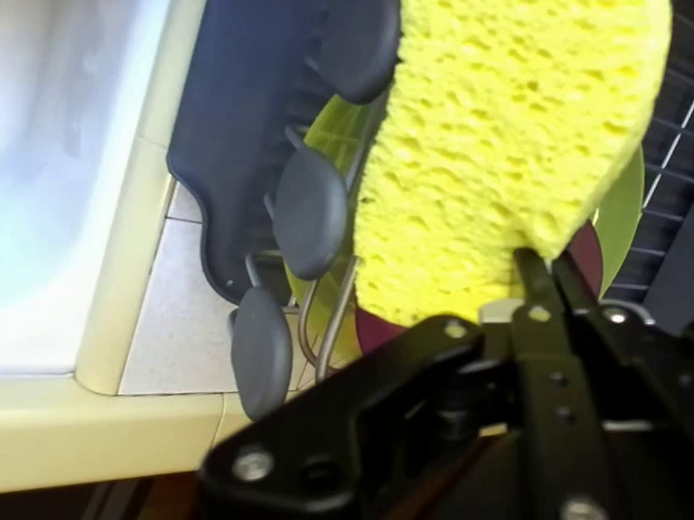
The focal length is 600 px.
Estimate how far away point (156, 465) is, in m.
0.35
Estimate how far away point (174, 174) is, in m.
0.27
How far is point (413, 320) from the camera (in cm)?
17.9
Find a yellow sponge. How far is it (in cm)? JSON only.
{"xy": [536, 13], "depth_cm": 14.6}
